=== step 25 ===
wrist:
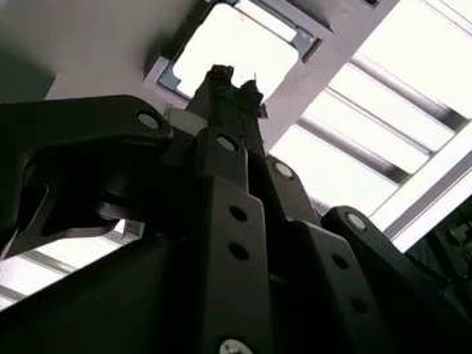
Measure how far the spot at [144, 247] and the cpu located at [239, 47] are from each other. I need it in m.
Around 0.146 m
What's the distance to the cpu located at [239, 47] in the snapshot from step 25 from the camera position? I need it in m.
Around 0.216 m
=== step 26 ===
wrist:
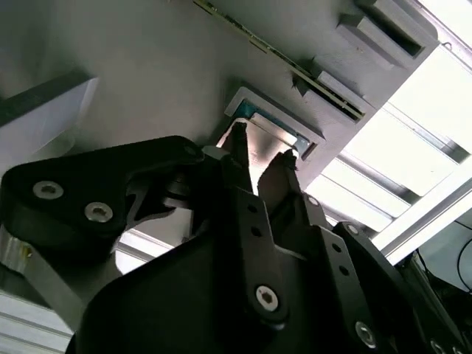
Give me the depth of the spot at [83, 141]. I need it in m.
Around 0.181 m
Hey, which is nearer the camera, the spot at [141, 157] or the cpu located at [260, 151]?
The spot at [141, 157]
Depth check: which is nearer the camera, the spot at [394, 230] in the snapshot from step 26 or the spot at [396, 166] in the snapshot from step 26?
The spot at [396, 166] in the snapshot from step 26
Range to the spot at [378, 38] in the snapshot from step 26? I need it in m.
Around 0.124 m
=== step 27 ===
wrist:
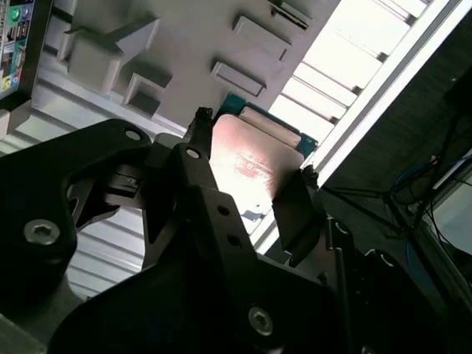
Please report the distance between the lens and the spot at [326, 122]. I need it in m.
Around 0.384 m
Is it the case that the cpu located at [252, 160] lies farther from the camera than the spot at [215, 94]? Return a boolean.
False
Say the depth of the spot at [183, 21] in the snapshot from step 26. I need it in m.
Around 0.144 m
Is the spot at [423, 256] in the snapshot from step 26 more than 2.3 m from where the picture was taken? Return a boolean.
False
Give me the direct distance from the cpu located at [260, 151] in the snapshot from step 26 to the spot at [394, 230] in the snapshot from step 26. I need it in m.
Around 0.132 m
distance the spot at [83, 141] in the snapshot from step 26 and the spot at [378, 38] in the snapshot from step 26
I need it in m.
Around 0.170 m
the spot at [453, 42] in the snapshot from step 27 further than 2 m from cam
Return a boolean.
False
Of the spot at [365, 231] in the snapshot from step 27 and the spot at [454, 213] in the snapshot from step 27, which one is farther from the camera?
The spot at [365, 231] in the snapshot from step 27
